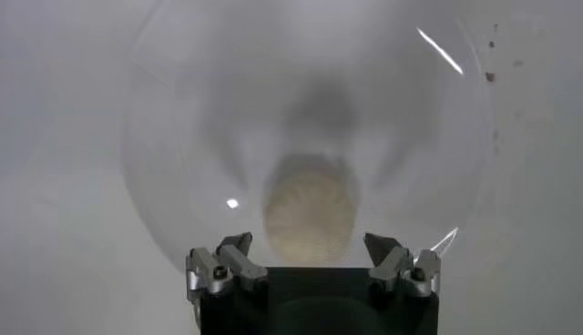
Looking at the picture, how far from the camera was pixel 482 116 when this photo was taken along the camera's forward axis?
27.2 cm

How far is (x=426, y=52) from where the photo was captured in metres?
0.257

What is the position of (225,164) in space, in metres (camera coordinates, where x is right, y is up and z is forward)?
(-0.062, 0.004, 0.266)

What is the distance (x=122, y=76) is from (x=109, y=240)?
0.147 m

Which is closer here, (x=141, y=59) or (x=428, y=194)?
(x=141, y=59)

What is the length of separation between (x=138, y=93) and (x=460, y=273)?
33.8 cm

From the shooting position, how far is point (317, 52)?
0.260 metres

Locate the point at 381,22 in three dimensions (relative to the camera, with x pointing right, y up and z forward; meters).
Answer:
(0.074, 0.125, 0.254)

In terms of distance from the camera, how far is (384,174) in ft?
0.919

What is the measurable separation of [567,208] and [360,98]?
9.16 inches

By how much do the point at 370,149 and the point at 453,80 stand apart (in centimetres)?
9.3

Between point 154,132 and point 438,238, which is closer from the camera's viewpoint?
point 154,132

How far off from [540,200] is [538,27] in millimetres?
163

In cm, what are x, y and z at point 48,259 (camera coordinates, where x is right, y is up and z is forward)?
(-22.2, -8.2, 26.7)

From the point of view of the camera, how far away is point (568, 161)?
0.939 ft

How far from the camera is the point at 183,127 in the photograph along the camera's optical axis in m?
0.257

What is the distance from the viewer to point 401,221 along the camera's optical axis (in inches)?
11.16

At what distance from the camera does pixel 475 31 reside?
0.272 metres

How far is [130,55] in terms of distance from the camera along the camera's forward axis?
0.257 m

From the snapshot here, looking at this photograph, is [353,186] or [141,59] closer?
[141,59]

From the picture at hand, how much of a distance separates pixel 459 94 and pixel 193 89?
9.17 inches
